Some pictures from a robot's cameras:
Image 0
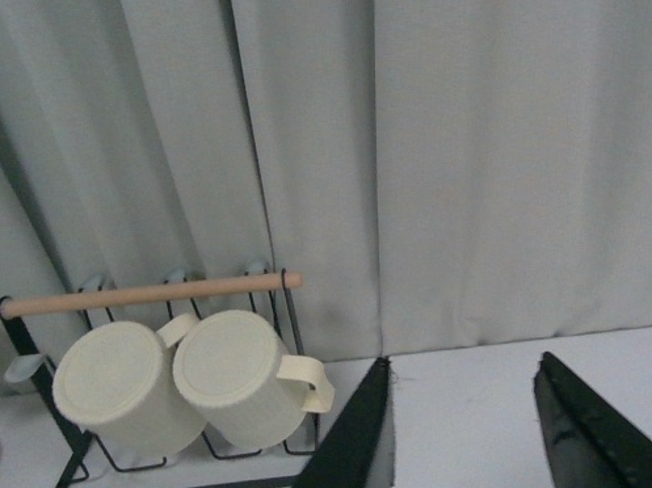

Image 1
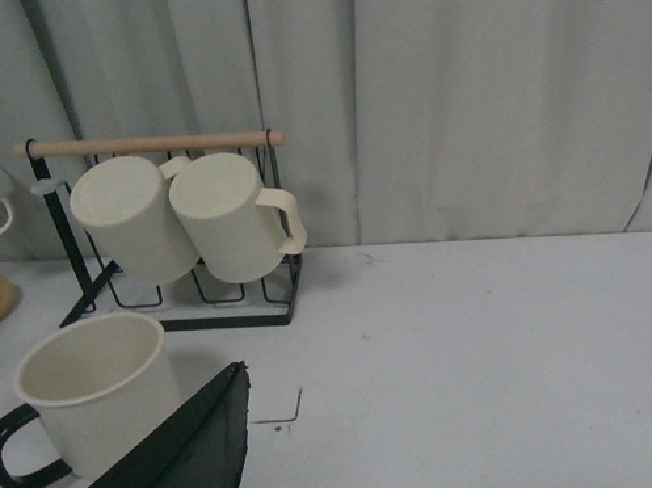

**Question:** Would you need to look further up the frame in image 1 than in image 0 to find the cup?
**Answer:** Yes

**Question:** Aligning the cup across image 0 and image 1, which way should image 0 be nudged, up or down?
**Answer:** Up

